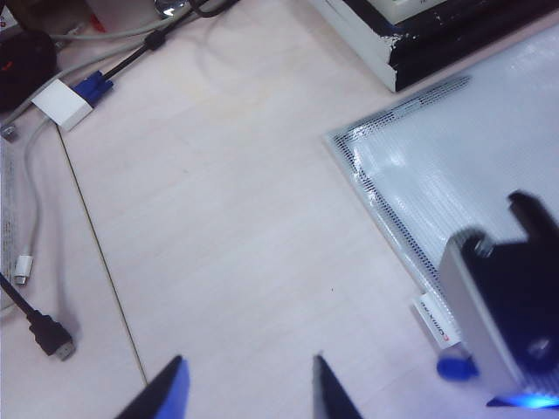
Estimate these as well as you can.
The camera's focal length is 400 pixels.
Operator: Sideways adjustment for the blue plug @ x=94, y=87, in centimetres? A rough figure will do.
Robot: Relative to the jaws, the side-to-side position of the blue plug @ x=94, y=87 is 21 cm left.
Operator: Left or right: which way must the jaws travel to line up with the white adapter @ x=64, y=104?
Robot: In the photo, the white adapter @ x=64, y=104 is found to the left of the gripper.
